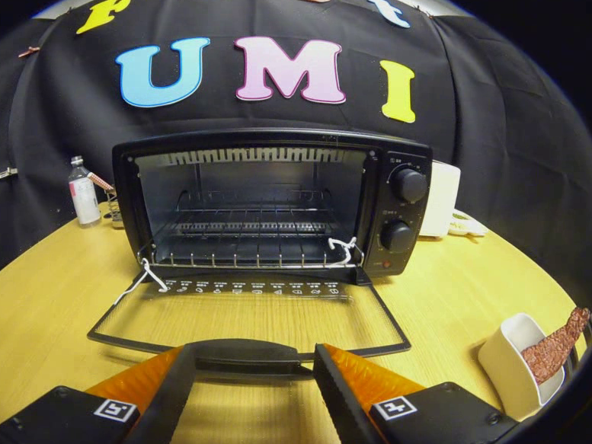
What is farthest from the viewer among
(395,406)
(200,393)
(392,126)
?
(392,126)

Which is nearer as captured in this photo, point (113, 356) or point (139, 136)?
point (113, 356)

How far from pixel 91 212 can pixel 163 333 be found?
0.435 m

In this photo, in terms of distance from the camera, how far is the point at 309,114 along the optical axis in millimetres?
735

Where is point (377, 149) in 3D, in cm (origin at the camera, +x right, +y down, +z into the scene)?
(8.1, -8.1, 22.5)

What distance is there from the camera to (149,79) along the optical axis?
56.5 cm

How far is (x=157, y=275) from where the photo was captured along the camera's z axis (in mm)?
242

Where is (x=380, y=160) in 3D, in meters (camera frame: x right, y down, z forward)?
(0.084, -0.070, 0.229)

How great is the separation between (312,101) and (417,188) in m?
0.637

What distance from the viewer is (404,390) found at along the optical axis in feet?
0.251

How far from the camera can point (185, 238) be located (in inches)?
12.71

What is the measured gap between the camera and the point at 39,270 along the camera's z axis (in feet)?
0.843

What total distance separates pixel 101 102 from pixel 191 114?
332 mm

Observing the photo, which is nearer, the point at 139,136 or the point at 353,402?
the point at 353,402

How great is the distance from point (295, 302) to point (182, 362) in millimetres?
161

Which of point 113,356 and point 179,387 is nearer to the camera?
point 179,387

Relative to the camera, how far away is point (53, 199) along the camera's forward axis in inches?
22.55

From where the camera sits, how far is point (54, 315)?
175 mm

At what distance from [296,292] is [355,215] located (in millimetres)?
116

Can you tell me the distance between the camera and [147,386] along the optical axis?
0.071m

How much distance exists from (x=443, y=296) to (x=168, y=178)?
0.402 meters

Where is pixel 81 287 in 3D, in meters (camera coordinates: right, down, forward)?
(-0.291, 0.096, 0.237)

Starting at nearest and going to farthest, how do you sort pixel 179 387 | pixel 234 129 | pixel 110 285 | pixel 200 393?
pixel 179 387 → pixel 200 393 → pixel 234 129 → pixel 110 285
